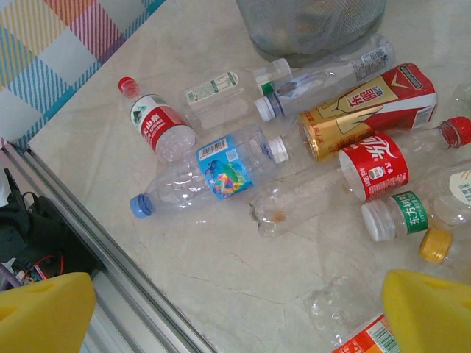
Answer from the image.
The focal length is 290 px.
Determine the left-right offset of the yellow cap at pixel <436, 245> from the fingertips.
Options: 177 mm to the left | 177 mm to the right
=> 177 mm to the right
Determine if the gold-and-red bottle at pixel <368, 103> is positioned left of the end effector.
Options: Yes | No
=> No
How much space is there between your fingertips and the blue-labelled bottle at pixel <221, 170>?
Options: 59 mm | 94 mm | 242 mm | 151 mm
=> 242 mm
Going 80 mm along the direction the fingers point: short of the red-labelled bottle at pixel <372, 168> still?
Options: No | Yes
=> Yes
How far does the green-labelled bottle at pixel <408, 213> lie from the point of view of this shot?
Options: 131 mm | 267 mm
=> 267 mm
What's the approach-axis offset to the red-capped bottle at pixel <158, 126> from the fingertips?
Options: 147 mm | 319 mm
=> 319 mm
